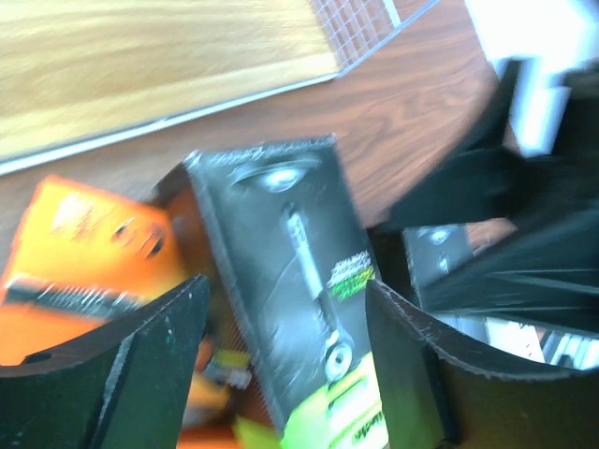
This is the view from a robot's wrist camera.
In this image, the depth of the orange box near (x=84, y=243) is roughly eighteen centimetres.
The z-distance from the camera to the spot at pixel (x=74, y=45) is twenty-one centimetres.
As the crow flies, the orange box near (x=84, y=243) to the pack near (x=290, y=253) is ten centimetres.
